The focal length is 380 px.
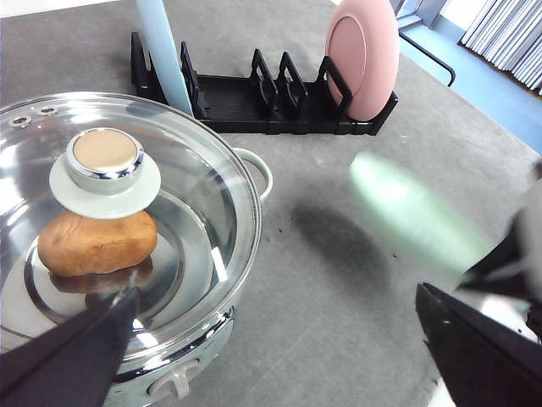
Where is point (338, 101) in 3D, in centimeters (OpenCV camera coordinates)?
(9.5, -17.0, 64.5)

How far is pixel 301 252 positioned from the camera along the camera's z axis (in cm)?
49.0

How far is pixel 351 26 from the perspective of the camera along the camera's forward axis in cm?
57.9

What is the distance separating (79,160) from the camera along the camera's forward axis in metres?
0.24

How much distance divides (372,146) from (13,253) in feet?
1.76

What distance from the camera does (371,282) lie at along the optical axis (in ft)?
1.61

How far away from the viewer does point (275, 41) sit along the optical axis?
79.8 cm

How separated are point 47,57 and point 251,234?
478 millimetres

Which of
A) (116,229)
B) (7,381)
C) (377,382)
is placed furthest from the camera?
(377,382)

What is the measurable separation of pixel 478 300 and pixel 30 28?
0.78 m

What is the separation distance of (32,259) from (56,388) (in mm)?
330

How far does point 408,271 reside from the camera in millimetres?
521

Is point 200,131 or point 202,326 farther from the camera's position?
point 200,131

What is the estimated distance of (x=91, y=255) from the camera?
321mm

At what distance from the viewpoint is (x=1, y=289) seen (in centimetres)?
32.5

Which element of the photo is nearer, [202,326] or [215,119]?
[202,326]

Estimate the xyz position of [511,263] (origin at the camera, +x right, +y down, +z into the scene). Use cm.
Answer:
(19.0, 5.0, 31.9)

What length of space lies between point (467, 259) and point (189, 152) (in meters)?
0.30

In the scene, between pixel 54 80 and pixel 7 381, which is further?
pixel 54 80

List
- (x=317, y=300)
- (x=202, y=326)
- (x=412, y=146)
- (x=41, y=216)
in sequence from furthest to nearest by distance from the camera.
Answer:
(x=412, y=146) > (x=317, y=300) > (x=41, y=216) > (x=202, y=326)

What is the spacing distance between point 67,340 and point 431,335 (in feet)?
0.29

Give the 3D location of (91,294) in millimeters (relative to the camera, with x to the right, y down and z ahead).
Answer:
(-175, 84, 356)

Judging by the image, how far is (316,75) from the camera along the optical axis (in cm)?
76.4
